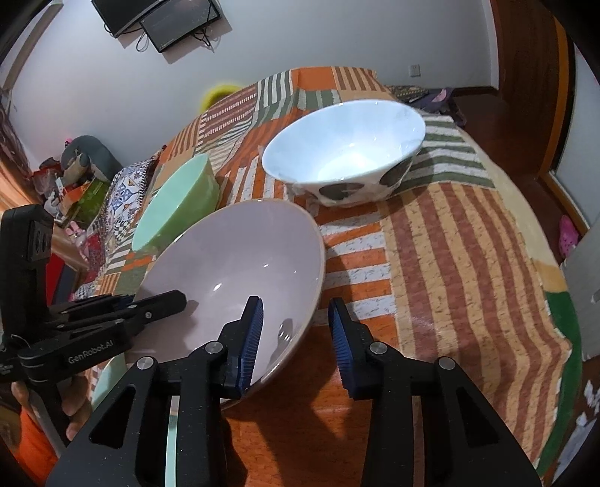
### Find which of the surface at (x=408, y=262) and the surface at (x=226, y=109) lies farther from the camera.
The surface at (x=226, y=109) is deeper.

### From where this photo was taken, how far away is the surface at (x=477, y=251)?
That's 4.7 inches.

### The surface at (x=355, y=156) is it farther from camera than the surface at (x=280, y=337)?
Yep

